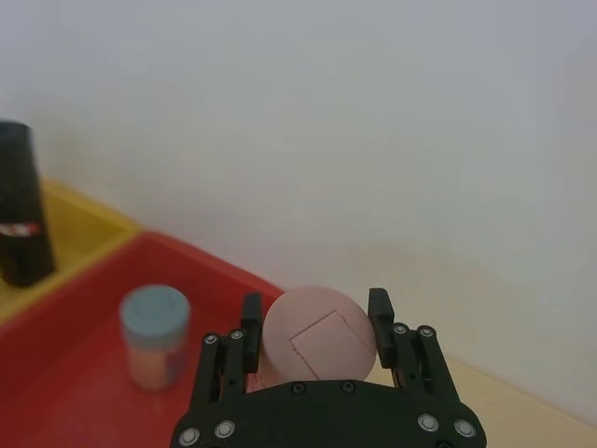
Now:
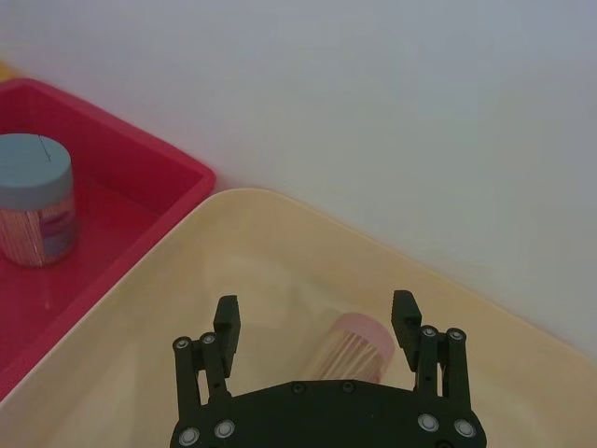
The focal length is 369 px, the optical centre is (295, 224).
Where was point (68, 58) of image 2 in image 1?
[177, 216]
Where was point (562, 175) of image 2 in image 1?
out of view
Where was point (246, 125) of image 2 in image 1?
[321, 262]
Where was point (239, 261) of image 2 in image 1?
hidden
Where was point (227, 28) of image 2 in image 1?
[304, 196]
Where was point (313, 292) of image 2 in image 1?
hidden
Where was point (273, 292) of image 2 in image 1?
hidden
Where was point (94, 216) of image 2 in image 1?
[196, 339]
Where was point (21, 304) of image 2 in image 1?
[148, 427]
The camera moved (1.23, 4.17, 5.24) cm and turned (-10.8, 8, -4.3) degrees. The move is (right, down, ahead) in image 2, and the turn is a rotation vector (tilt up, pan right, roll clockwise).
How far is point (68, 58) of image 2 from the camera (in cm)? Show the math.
Same point in image 1: (177, 216)
Lens distortion: small
With the camera's turn undone = (177, 216) rotated by (10.8, -8, 4.3) degrees = (117, 131)
Shift in y = 131 - 58 = 73 px
Pixels from centre = 131 - 224 = -93 px
Depth = (focal length × move down - pixels from centre × move ahead) / shift = (369 × 4.17 - (-93) × 5.24) / 73 = (1538.73 - (-487.32)) / 73 = 2026.05 / 73 = 27.8 cm
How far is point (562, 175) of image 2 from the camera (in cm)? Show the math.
Same point in image 1: out of view, so can't triangulate
Depth ≈ 20.3 cm
